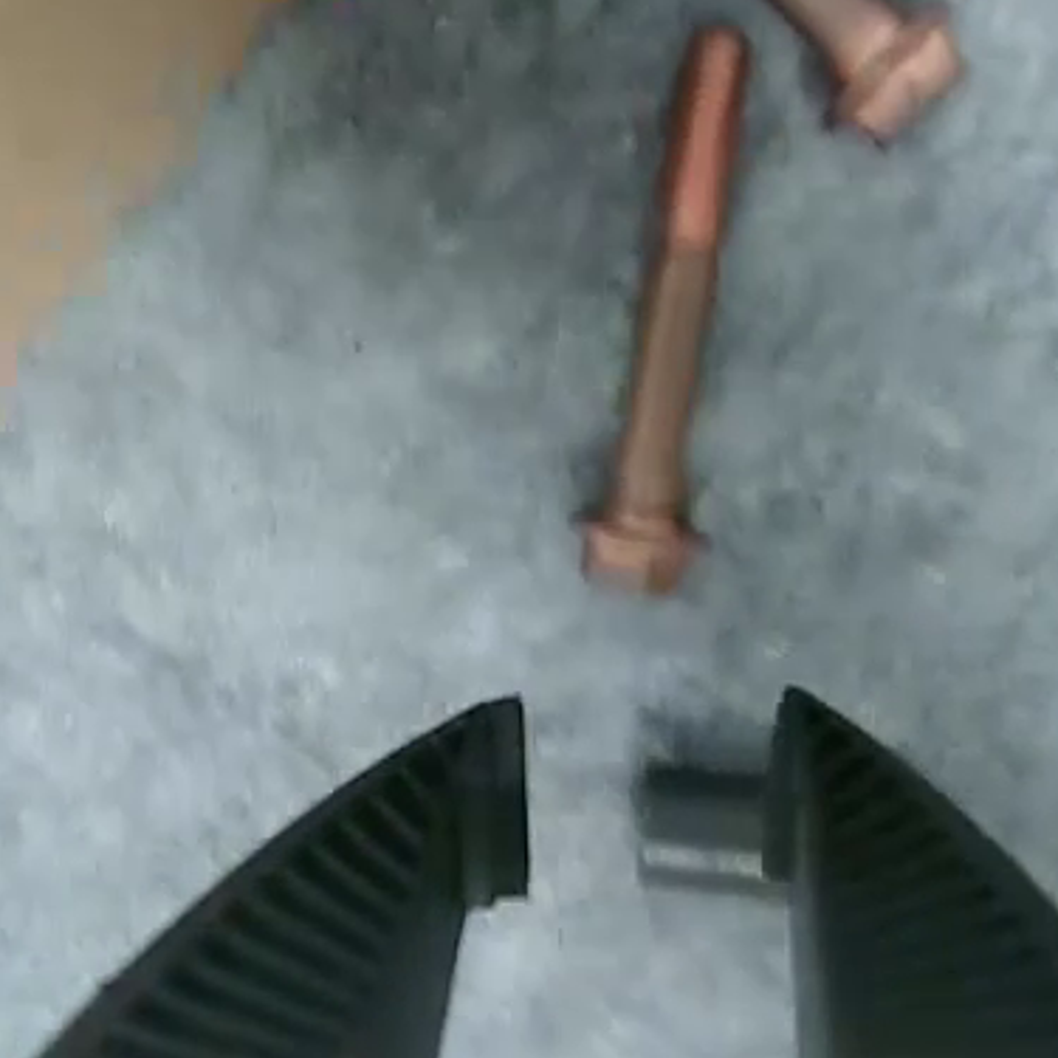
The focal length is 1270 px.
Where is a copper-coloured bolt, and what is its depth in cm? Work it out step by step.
Pixel: (667, 311)
Endpoints: (634, 589), (697, 28)
Apparent size = √((697 − 634)² + (589 − 28)²) = 565 px
Physical size ≈ 7.6 cm
Distance = focal length × physical size / apparent size = 1270 × 7.6 / 565 = 17.1 cm
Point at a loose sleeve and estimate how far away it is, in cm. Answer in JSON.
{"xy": [695, 828], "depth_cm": 18.5}
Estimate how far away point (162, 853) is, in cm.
21.1
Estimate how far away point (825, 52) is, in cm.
16.3
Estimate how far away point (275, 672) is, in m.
0.202
